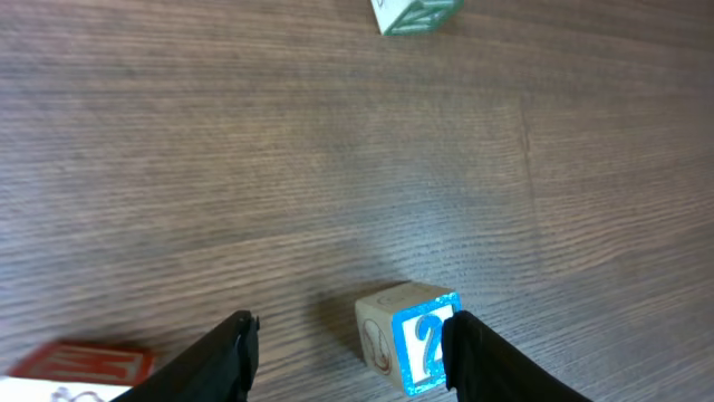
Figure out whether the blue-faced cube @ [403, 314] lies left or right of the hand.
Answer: For the blue-faced cube @ [403, 314], it's right.
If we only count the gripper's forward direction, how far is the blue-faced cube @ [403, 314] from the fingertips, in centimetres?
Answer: 2.3 centimetres or so.
